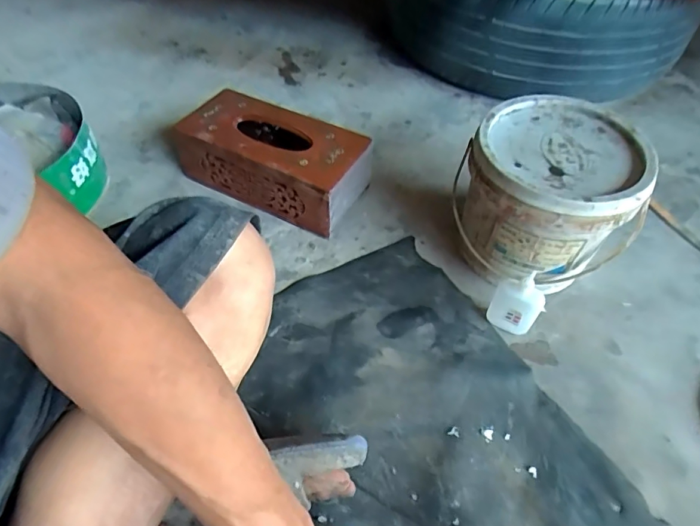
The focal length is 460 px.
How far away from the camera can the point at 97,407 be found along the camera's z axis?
24.1cm

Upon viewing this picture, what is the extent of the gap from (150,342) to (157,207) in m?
0.134

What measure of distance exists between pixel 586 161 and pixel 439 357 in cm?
27.0

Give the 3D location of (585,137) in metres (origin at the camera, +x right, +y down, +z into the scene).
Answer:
(0.272, -0.145, 0.534)

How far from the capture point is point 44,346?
0.231 m

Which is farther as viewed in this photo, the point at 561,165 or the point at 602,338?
the point at 602,338

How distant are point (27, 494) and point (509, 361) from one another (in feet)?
1.513

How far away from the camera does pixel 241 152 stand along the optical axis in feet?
2.027

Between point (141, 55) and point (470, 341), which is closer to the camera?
point (470, 341)

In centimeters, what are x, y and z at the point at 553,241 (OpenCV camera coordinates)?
(22.1, -2.3, 50.4)

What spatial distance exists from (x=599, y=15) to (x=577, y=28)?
0.033 m

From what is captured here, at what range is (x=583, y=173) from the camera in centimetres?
49.7

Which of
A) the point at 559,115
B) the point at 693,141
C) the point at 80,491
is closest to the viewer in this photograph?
the point at 80,491

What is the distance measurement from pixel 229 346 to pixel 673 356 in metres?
0.515

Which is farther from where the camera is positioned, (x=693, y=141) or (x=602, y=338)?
(x=693, y=141)

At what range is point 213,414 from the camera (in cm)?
26.0

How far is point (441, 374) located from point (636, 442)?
210 mm

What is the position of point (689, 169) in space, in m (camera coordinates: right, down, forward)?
(0.545, -0.150, 0.744)

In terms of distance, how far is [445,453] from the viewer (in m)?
0.460

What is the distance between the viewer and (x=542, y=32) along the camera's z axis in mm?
734

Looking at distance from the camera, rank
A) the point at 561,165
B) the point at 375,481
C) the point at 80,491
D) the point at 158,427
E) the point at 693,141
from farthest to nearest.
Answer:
the point at 693,141 → the point at 561,165 → the point at 375,481 → the point at 80,491 → the point at 158,427

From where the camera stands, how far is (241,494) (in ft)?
0.897

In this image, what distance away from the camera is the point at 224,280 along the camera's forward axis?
331 mm
